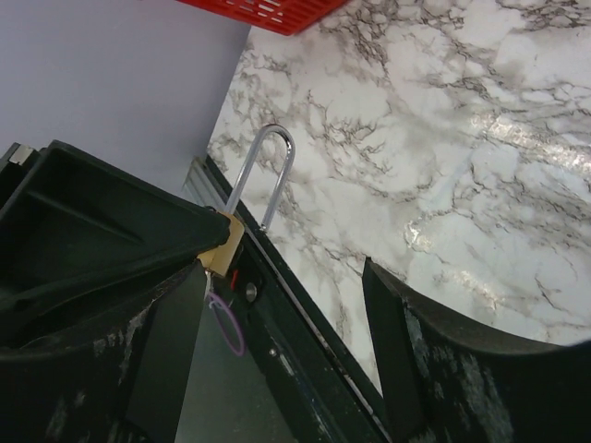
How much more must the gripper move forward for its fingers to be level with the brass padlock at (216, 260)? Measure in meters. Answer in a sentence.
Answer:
The brass padlock at (216, 260) lies ahead of the gripper tips, along the gripper axis, by 0.007 meters.
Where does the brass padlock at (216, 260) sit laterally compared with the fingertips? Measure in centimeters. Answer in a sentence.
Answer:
In the left-right direction, the brass padlock at (216, 260) is displaced from the claw by 2.9 centimeters to the left.
